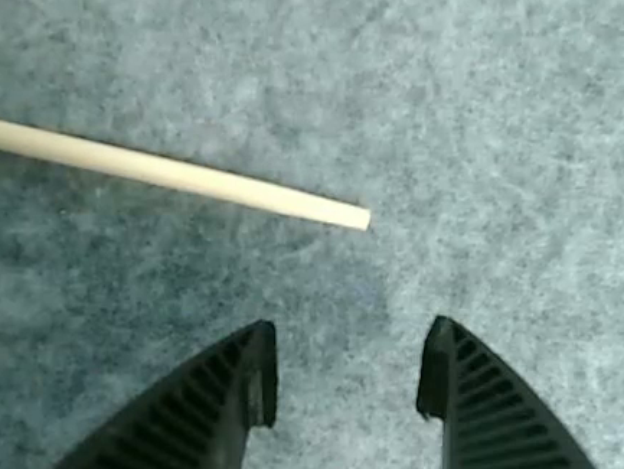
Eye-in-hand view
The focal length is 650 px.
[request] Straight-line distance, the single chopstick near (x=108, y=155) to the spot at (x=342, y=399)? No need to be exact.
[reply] Roughly 0.07m in a straight line.
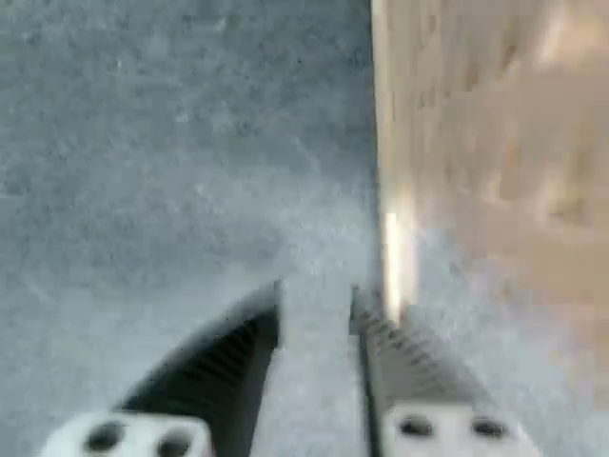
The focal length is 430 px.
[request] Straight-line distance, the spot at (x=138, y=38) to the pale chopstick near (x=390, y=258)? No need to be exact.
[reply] Roughly 0.09m in a straight line.
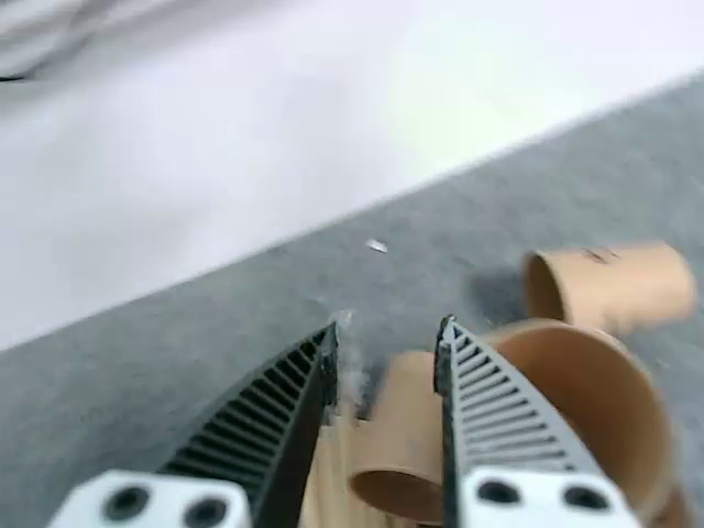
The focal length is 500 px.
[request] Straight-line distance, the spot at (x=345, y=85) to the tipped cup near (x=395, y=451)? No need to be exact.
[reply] Roughly 0.25m in a straight line.
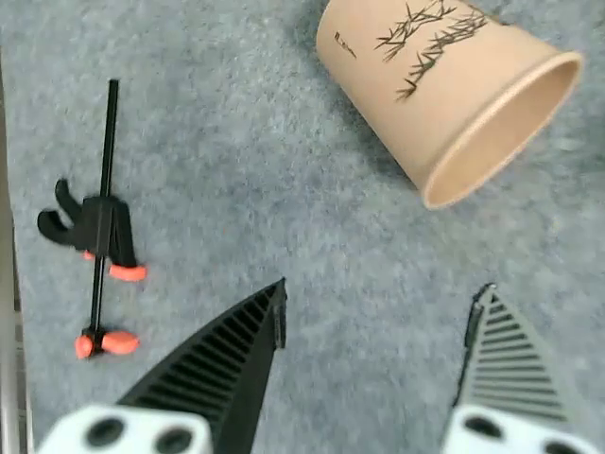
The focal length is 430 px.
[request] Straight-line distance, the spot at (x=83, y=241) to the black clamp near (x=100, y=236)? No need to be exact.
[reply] Roughly 0.02m in a straight line.
